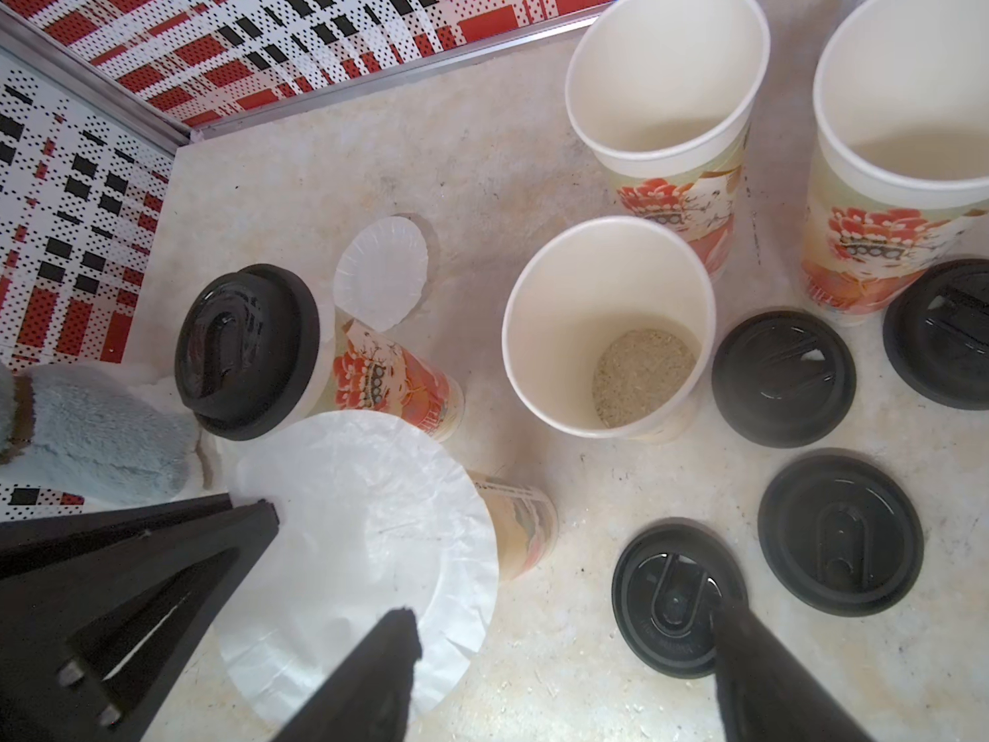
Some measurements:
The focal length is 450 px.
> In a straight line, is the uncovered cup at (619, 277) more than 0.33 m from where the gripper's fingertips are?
nope
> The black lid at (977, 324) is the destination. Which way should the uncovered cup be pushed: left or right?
right
